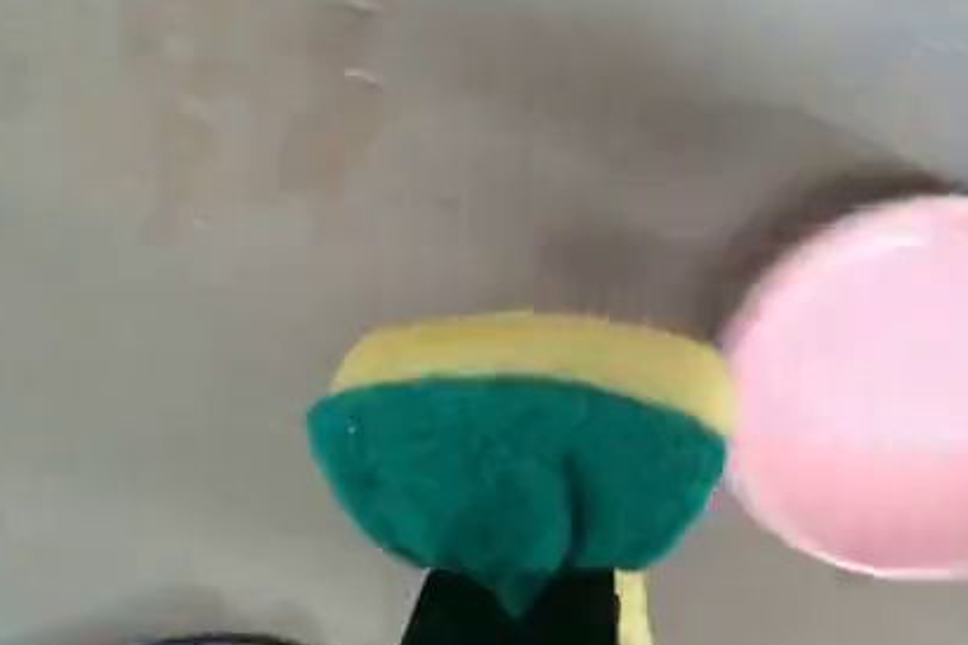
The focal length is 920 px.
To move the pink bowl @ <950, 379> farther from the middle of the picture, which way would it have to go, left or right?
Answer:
right
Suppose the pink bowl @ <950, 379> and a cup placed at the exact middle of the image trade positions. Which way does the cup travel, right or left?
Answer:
right
